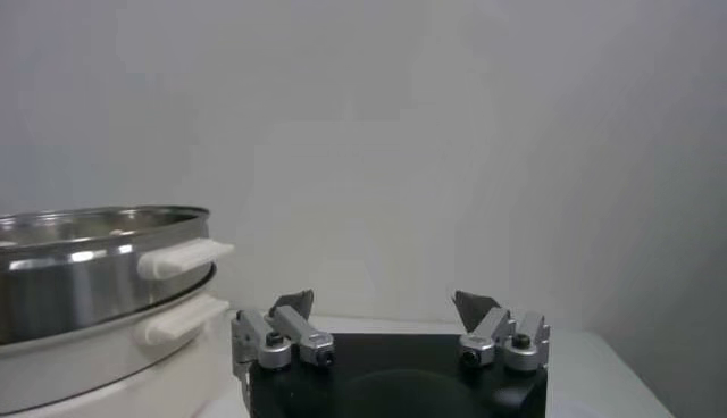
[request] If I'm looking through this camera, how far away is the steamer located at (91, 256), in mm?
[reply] I'd say 301 millimetres.
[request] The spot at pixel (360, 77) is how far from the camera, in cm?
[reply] Depth: 61 centimetres.
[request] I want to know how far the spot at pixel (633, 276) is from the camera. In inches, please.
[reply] 22 inches.
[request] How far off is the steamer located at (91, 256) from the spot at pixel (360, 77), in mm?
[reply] About 457 millimetres, straight-line.
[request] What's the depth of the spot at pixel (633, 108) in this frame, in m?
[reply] About 0.54 metres from the camera.
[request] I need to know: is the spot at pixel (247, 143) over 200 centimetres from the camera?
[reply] no
